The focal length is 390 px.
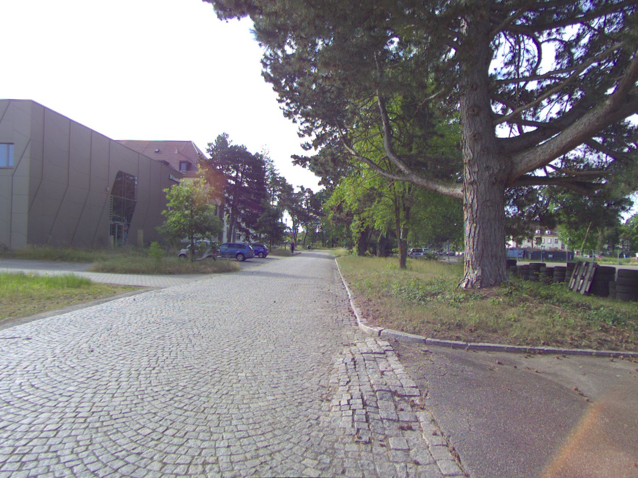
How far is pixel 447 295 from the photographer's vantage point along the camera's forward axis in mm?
8567

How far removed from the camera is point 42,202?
26981 millimetres

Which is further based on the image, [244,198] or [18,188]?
[244,198]

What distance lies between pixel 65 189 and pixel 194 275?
66.7 feet

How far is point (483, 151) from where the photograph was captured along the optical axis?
9686mm

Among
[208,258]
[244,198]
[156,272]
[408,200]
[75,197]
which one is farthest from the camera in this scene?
[244,198]

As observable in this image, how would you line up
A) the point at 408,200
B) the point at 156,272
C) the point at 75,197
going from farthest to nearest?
the point at 75,197
the point at 408,200
the point at 156,272

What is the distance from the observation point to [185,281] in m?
13.5

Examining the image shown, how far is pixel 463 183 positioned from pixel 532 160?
1.51 m

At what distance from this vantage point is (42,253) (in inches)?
833

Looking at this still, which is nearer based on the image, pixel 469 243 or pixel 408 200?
pixel 469 243

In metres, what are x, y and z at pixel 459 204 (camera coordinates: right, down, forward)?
(3.47, -0.83, 9.94)

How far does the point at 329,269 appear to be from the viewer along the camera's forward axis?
23220 millimetres

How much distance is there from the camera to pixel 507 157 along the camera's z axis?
30.9 ft

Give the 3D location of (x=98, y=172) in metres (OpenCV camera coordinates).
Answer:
(-19.60, -5.65, 33.90)

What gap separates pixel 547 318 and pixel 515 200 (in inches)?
378

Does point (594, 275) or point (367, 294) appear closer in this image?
point (367, 294)

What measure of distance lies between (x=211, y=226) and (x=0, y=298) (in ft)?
44.6

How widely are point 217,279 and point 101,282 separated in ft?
12.9

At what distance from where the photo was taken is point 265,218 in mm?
53654

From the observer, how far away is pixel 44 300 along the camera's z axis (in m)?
8.77

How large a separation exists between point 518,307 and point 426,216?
17006mm

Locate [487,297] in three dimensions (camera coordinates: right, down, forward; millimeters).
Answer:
(3438, 1155, 8242)
